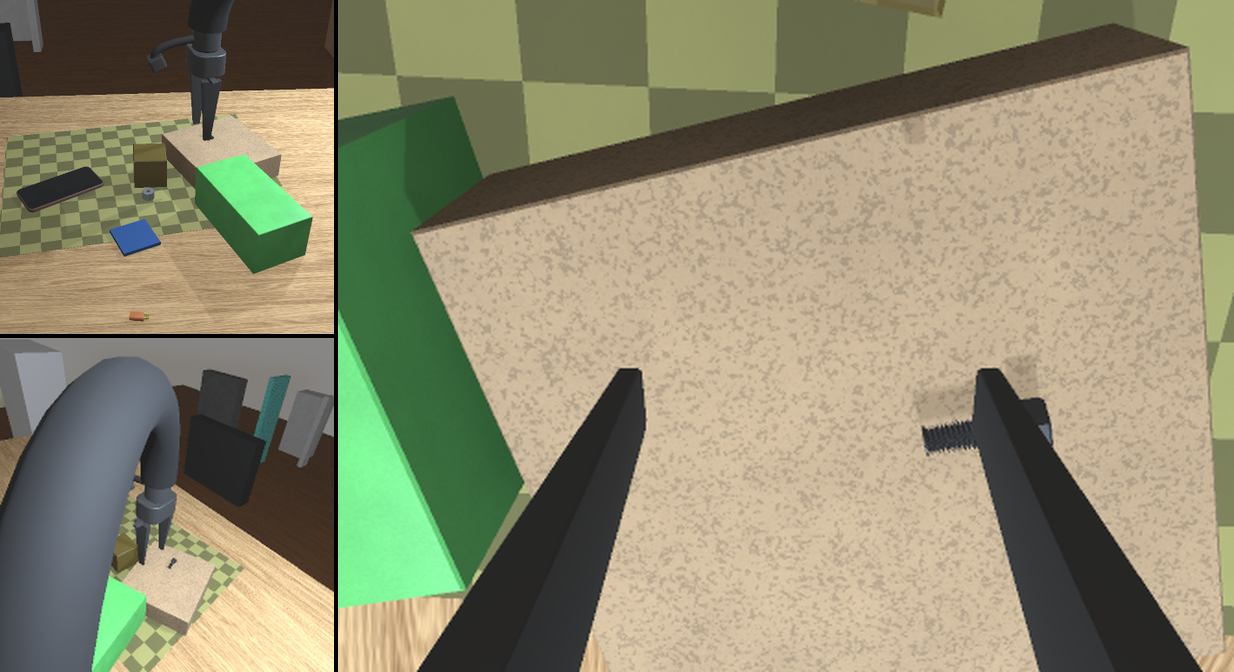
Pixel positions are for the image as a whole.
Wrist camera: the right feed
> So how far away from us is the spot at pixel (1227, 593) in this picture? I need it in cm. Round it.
30
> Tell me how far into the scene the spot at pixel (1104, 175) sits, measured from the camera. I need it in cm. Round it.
18
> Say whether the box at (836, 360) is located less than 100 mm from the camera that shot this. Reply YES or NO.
NO
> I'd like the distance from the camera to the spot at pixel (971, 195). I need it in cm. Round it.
19
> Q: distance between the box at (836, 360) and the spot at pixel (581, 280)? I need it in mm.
65
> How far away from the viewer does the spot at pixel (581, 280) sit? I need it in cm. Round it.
20
